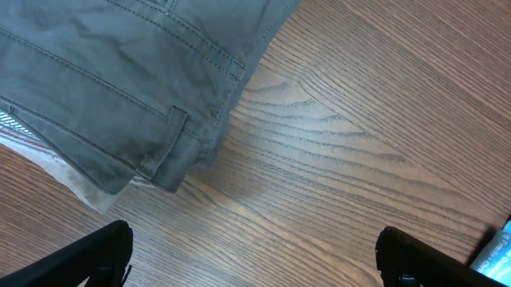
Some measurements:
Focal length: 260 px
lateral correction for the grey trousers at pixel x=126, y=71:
left
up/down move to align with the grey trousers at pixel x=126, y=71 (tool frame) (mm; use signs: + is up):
43
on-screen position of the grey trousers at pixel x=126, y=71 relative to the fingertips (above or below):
above
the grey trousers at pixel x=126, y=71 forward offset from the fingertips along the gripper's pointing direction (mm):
86
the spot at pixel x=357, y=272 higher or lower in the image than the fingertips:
lower
